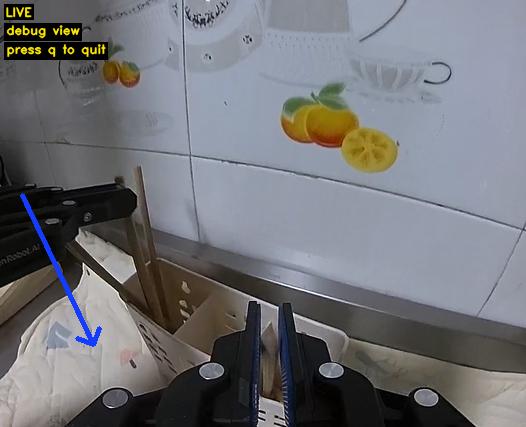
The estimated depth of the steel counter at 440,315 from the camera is 26.2 centimeters.
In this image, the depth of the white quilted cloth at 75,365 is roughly 31.0 centimeters.
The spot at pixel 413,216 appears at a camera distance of 24.4 centimeters.
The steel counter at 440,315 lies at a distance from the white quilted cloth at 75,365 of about 43.6 centimeters.
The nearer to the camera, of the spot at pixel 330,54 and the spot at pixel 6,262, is the spot at pixel 6,262.
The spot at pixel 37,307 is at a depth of 40.1 centimeters.
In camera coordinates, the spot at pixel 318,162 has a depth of 25.9 centimeters.
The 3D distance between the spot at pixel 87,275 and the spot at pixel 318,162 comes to 39.0 centimeters.
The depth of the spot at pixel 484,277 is 23.4 centimeters.
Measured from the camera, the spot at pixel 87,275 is 42.6 centimeters away.
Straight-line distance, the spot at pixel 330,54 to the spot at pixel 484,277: 24.2 centimeters.
